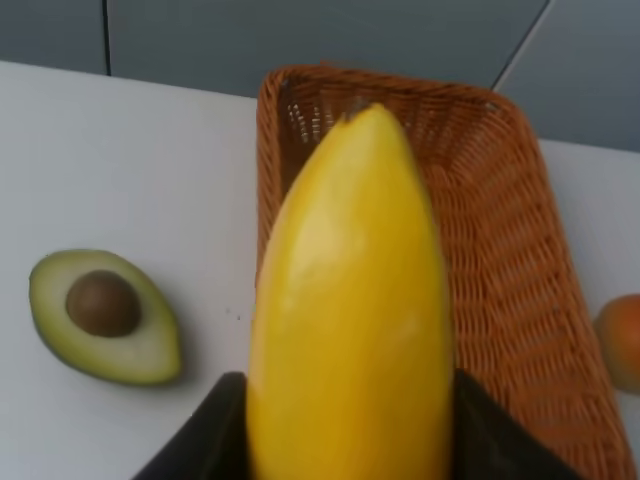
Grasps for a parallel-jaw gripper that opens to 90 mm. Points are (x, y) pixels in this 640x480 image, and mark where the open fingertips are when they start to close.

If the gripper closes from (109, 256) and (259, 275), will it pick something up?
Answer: No

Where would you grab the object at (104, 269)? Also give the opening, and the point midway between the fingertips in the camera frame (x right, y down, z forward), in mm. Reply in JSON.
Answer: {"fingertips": [[17, 338], [189, 312]], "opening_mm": 90, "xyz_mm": [-122, 46, 342]}

